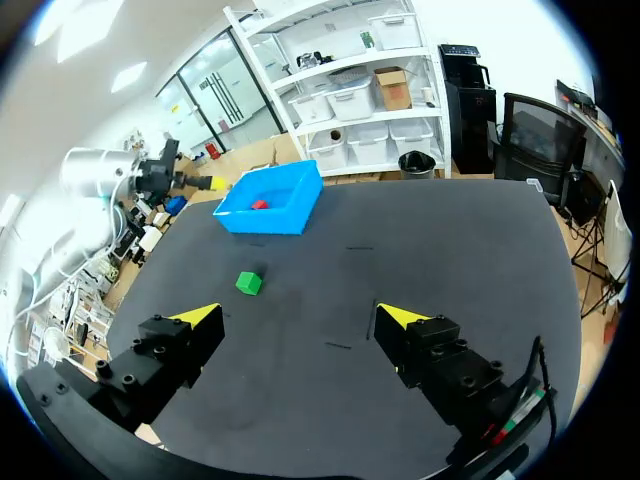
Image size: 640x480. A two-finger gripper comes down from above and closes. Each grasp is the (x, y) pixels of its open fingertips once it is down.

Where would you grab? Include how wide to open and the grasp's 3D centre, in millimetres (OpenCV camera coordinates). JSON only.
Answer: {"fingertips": [[240, 304], [262, 267]], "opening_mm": 81, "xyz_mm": [-100, 94, 364]}

